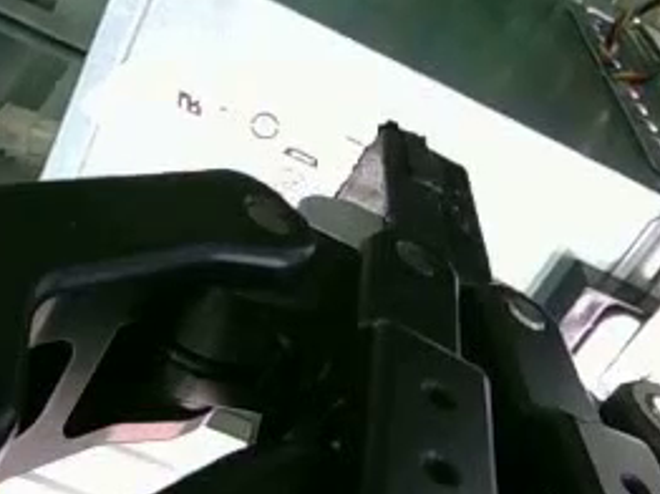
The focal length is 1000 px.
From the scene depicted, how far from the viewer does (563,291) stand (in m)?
0.235

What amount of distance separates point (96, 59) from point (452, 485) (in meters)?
0.155

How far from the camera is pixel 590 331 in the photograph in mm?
232

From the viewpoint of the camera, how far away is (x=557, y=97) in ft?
0.814

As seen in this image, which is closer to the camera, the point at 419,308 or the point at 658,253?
the point at 419,308

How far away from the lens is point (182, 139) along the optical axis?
223 mm

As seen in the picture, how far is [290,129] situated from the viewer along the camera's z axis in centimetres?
22.0

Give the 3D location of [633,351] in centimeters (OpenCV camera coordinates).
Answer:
(7.1, 2.4, 23.2)

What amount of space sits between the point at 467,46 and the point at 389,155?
105 millimetres

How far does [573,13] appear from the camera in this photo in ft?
1.093

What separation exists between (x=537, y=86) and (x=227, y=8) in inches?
3.30

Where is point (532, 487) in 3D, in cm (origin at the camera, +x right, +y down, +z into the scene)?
(2.1, 2.5, 10.2)

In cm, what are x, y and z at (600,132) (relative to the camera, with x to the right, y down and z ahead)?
(6.5, -2.8, 24.0)

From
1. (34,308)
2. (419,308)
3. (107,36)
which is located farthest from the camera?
(107,36)

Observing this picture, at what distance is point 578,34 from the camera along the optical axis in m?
0.316

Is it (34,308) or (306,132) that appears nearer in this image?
(34,308)

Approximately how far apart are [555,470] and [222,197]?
0.047 meters

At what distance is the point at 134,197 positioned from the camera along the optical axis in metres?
0.108

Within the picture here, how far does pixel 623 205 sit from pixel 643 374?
0.041m

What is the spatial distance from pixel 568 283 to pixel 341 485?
158mm

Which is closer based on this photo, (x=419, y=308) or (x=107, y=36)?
(x=419, y=308)

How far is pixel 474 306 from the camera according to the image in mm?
124

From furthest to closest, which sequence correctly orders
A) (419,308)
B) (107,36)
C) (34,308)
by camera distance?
(107,36), (419,308), (34,308)
